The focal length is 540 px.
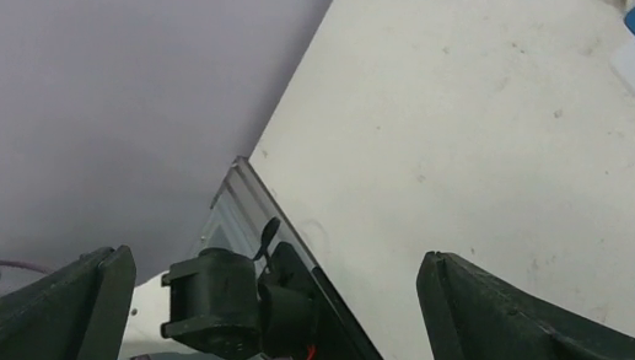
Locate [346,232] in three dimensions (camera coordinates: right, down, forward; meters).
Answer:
(0.029, 0.053, 0.532)

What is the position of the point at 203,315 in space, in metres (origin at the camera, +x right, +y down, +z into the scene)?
(-0.093, 0.110, 0.426)

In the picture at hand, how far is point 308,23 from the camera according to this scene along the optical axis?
0.69 m

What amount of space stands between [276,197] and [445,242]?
26.5cm

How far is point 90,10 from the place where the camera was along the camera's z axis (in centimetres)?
57.0

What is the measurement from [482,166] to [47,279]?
1.217 ft

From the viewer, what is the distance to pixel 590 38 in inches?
15.20

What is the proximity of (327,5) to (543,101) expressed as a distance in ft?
1.21

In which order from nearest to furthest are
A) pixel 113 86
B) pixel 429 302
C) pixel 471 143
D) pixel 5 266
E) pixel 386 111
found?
1. pixel 429 302
2. pixel 471 143
3. pixel 386 111
4. pixel 113 86
5. pixel 5 266

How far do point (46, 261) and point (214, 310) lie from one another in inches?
15.35

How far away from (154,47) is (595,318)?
1.712 ft

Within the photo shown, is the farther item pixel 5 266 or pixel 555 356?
pixel 5 266

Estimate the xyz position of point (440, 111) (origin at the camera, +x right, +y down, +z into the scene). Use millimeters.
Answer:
(107, -60, 479)

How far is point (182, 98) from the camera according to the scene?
0.67m

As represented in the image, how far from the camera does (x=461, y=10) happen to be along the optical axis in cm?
49.2

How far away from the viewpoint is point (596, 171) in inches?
14.05

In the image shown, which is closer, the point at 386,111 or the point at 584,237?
the point at 584,237

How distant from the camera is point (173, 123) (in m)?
0.68

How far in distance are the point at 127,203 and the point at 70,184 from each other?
78mm

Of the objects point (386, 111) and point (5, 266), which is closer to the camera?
point (386, 111)

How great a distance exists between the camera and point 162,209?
737 millimetres

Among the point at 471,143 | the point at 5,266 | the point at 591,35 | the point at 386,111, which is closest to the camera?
the point at 591,35

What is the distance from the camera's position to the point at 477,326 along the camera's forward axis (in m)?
0.11
